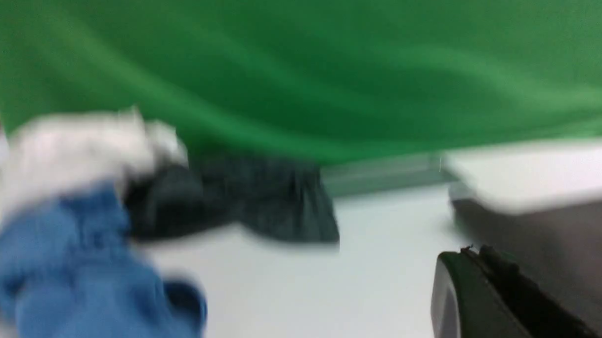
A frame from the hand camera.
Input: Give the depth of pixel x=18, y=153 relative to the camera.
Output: Around 50.8 cm.
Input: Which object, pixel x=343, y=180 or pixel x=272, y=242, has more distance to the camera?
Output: Pixel x=343, y=180, I'd say.
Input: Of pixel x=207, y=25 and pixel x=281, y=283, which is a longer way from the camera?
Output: Pixel x=207, y=25 is deeper.
